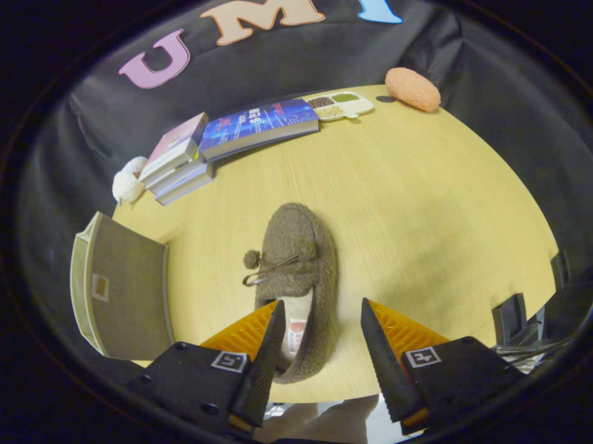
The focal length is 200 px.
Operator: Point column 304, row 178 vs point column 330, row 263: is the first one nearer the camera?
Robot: no
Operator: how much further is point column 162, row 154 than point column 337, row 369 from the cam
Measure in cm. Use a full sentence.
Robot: The range offset of point column 162, row 154 beyond point column 337, row 369 is 20.9 centimetres.
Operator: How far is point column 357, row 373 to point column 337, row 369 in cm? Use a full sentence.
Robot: Measured point to point, point column 357, row 373 and point column 337, row 369 are 2.5 centimetres apart.
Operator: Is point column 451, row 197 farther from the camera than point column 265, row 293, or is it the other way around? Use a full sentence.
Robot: Looking at point column 451, row 197 and point column 265, row 293, the one further back is point column 451, row 197.
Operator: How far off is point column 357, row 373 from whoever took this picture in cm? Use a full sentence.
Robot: The depth of point column 357, row 373 is 16.6 centimetres.
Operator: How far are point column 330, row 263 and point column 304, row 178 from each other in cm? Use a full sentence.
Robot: Measured point to point, point column 330, row 263 and point column 304, row 178 are 19.0 centimetres apart.
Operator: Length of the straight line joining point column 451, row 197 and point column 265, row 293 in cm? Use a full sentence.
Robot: Going straight from point column 451, row 197 to point column 265, row 293 covers 29.7 centimetres.
